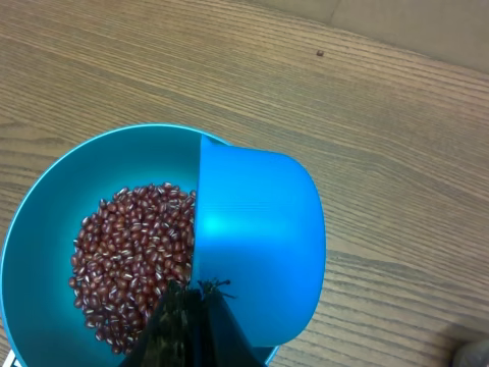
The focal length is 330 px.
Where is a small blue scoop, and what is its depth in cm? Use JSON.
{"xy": [259, 215], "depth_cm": 10.6}
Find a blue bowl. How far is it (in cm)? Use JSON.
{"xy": [141, 154], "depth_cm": 23.3}
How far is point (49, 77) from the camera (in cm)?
34.7
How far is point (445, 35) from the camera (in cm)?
35.6
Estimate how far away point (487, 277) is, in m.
0.288
